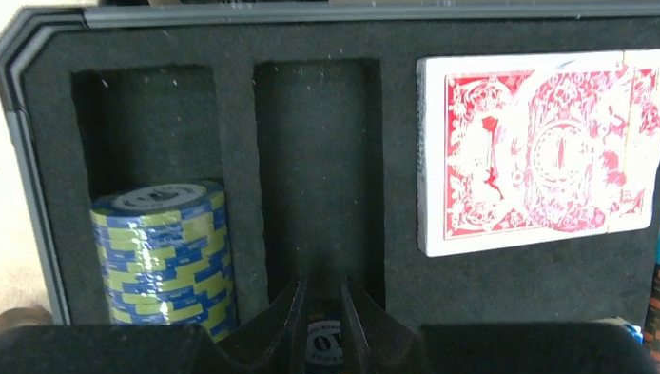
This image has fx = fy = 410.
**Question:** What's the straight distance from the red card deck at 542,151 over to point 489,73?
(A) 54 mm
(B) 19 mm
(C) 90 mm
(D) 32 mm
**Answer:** (D) 32 mm

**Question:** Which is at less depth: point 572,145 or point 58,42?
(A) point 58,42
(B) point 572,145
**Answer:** (A) point 58,42

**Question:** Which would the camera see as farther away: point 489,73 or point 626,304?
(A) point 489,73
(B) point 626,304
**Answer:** (B) point 626,304

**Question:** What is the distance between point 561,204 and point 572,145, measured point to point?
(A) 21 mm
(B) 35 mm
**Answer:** (A) 21 mm

